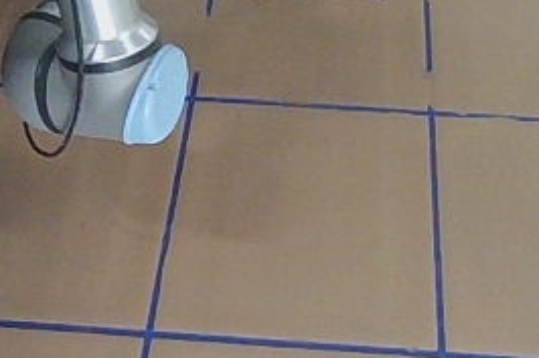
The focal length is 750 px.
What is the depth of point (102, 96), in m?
0.820
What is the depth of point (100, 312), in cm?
104.1
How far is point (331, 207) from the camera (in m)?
1.139
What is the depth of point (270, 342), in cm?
101.6
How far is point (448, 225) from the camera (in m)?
1.119
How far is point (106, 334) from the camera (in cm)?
102.3
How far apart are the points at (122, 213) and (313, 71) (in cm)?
40.3
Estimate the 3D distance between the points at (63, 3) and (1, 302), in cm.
49.4
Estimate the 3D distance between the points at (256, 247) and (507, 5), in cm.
66.8
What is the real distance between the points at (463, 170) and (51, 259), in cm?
63.7
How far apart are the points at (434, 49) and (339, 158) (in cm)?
28.8
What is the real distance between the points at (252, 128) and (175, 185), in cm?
15.8
